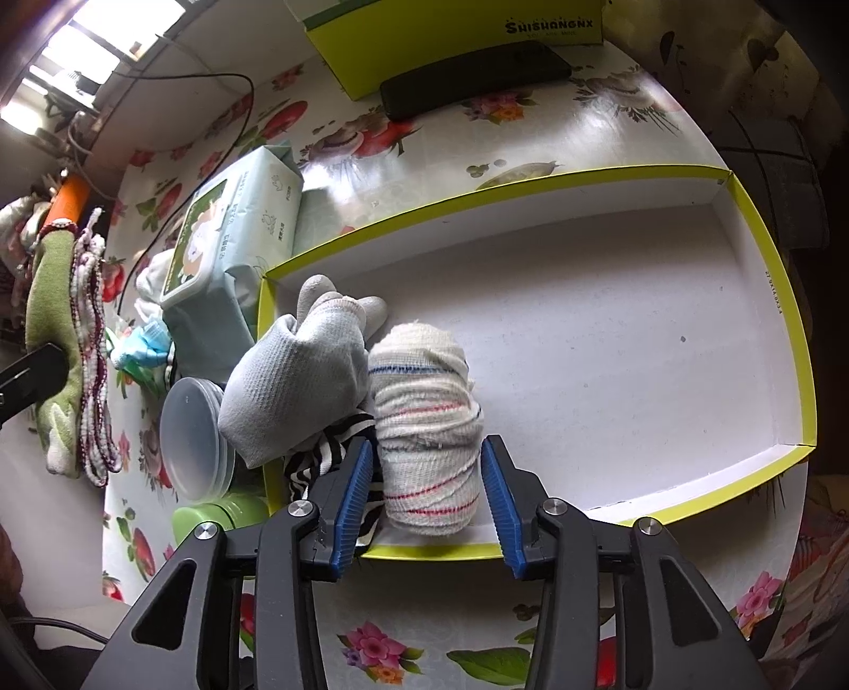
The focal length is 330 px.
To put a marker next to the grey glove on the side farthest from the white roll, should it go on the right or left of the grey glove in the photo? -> Left.
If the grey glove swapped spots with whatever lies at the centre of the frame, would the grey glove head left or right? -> Right.
